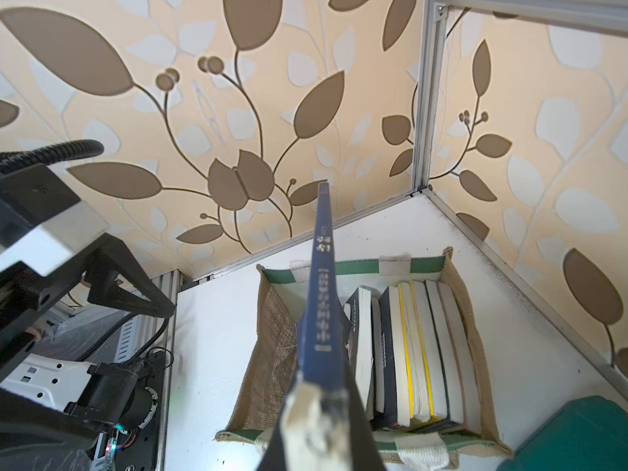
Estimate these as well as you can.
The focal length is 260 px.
From the viewpoint of this photo, the navy-blue paperback near x=323, y=309 is 9.0 centimetres away.
The direct distance between the navy-blue paperback near x=323, y=309 and the upright books near x=413, y=350 works out to 25.4 centimetres.
The distance between the lens and the surface at x=555, y=52 is 35.0 centimetres.
Measured in 3D, the distance from the surface at x=406, y=163 to the burlap wall near x=273, y=347 is 59.0 centimetres.
The Euclidean distance from the surface at x=104, y=416 to the surface at x=610, y=93 measures 79.7 centimetres.
The Euclidean distance from the surface at x=555, y=52 to the surface at x=599, y=399 measures 43.5 centimetres.
Checking the upright books near x=413, y=350 against the burlap wall near x=273, y=347, the farther from the camera turns out to be the burlap wall.
